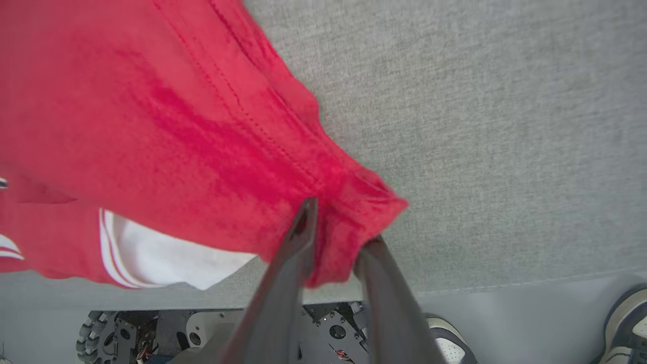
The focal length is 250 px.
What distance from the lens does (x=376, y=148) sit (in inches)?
4.48

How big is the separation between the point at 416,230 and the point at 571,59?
0.096 metres

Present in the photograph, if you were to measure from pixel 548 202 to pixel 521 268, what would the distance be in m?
0.038

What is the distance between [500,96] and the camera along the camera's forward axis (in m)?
0.102

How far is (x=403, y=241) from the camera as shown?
4.91 inches

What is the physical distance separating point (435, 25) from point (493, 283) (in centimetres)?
13.1

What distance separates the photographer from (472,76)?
0.334 feet

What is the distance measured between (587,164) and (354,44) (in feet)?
0.375

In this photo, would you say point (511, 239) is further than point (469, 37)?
Yes

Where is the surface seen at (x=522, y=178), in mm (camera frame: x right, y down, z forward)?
(89, -1, 109)

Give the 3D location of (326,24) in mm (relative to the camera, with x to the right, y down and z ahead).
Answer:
(2, -66, 103)

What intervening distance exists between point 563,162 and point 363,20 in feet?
0.348

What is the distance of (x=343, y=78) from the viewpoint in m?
0.108

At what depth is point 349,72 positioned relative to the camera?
10.7 cm

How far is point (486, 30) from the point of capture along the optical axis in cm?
9.7

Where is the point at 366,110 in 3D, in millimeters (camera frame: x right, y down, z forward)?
(19, -31, 110)

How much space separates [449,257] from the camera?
0.413ft

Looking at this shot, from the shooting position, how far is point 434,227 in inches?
4.75

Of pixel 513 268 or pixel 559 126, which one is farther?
pixel 513 268

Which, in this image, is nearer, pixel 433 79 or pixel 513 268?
pixel 433 79
